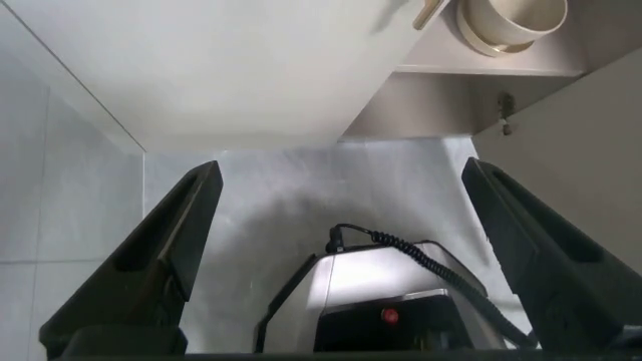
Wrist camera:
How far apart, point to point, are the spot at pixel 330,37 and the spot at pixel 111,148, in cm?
44.3
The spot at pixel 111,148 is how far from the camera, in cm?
57.1
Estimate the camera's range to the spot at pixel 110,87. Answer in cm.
40.8
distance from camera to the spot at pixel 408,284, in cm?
59.8
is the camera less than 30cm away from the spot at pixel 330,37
Nope
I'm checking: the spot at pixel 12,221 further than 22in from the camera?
Nope
